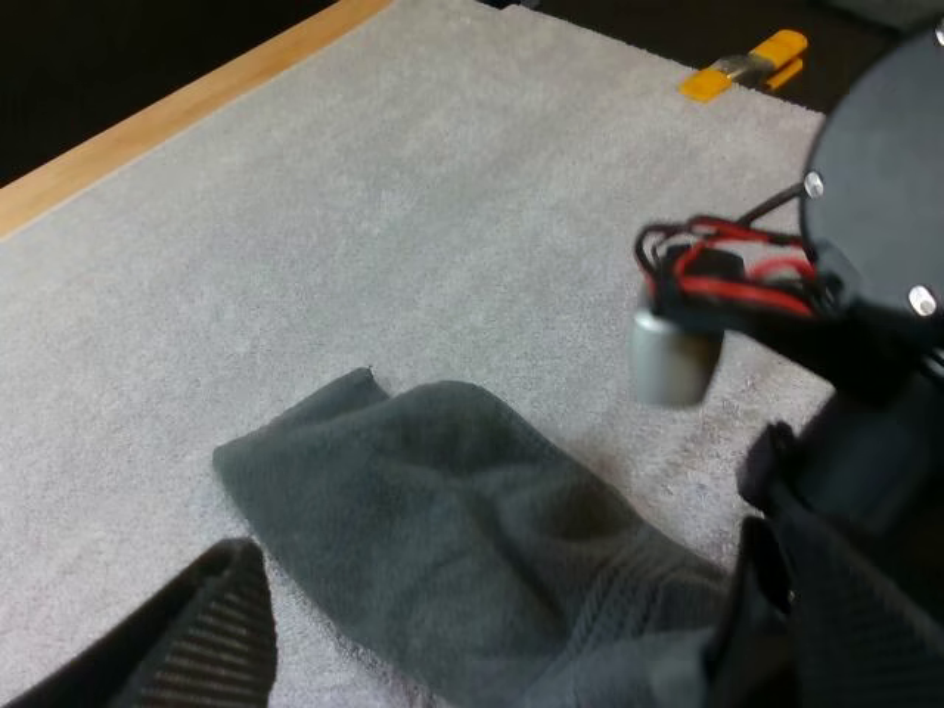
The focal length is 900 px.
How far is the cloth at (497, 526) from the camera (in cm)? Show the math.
Actual size ≈ 13.1 cm
Edges: (392, 663), (557, 450)
Apparent size = √((557 − 392)² + (663 − 450)²) = 269 px
Depth = focal length × actual size / apparent size = 900 × 13.1 / 269 = 43.8 cm
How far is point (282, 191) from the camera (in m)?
0.60
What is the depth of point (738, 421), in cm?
46.2
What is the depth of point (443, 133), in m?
0.64
